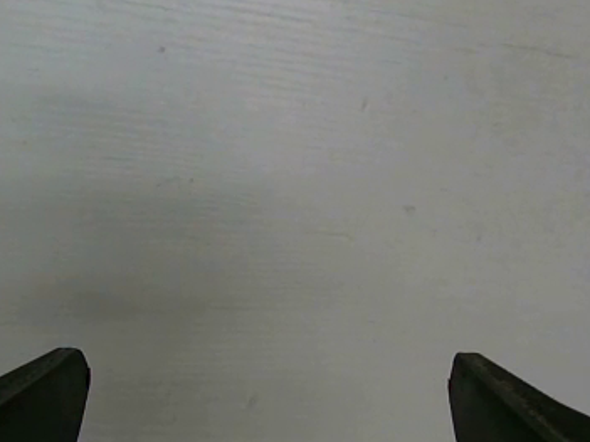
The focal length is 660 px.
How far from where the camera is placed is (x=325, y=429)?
0.334 m

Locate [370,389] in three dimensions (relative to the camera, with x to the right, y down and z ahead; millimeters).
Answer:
(39, 87, 335)

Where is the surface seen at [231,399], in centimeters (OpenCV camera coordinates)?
(-3.1, 8.8, 31.7)

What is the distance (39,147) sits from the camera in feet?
0.888

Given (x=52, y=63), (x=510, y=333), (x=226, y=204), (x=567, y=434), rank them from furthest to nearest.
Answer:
(x=510, y=333)
(x=226, y=204)
(x=52, y=63)
(x=567, y=434)

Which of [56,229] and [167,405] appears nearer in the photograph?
[56,229]

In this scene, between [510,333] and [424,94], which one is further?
[510,333]

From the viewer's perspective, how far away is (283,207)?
301 mm

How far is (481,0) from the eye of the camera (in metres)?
0.300

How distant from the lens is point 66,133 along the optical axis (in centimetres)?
27.2

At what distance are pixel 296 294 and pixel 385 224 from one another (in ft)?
0.176

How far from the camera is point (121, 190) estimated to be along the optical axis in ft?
0.926

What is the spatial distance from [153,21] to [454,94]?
5.34 inches

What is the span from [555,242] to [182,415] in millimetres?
208

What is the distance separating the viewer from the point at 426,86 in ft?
0.995

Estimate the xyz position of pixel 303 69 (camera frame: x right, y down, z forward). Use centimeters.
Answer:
(0.3, -6.4, 28.9)

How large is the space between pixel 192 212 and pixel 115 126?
0.048 metres

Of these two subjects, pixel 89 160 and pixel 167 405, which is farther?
pixel 167 405

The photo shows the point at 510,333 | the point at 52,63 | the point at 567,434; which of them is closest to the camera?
the point at 567,434

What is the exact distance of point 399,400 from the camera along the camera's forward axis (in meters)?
0.340

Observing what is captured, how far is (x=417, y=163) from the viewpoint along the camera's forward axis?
311 mm

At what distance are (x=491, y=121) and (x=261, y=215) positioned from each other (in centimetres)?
11.6

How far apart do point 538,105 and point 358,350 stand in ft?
0.477
